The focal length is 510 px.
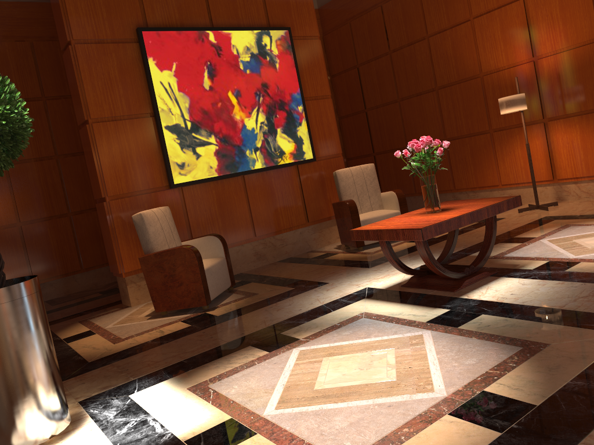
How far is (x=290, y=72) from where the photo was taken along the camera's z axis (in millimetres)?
6521

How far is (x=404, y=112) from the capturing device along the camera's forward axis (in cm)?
851

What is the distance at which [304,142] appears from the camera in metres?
6.58

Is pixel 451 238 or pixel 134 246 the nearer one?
pixel 451 238

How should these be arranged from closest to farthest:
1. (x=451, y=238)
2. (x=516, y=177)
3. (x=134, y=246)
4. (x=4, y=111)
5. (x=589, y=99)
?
(x=4, y=111), (x=451, y=238), (x=134, y=246), (x=589, y=99), (x=516, y=177)

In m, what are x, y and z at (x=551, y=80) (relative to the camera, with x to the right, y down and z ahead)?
(3.20, -1.53, 6.47)

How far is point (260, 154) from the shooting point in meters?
6.20

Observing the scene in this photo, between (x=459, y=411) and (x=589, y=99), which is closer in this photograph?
(x=459, y=411)

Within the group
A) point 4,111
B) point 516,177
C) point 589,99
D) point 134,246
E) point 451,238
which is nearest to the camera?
point 4,111

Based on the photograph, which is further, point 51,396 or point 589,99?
point 589,99

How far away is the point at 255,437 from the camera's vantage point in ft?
7.07

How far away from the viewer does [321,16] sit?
9.73 meters

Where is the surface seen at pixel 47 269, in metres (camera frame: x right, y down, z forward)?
(-3.32, 0.90, 6.84)

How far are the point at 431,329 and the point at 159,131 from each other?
12.1 ft

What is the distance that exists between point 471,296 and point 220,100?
3690mm

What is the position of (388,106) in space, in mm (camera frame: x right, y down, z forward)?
(1559, -1624, 8771)

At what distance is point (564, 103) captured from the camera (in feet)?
21.0

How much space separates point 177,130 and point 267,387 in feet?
11.9

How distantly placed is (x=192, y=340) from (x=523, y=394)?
236cm

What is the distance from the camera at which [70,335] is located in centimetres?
463

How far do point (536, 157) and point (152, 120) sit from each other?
16.1 ft

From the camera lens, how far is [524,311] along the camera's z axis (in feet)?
9.82

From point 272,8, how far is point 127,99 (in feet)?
7.55
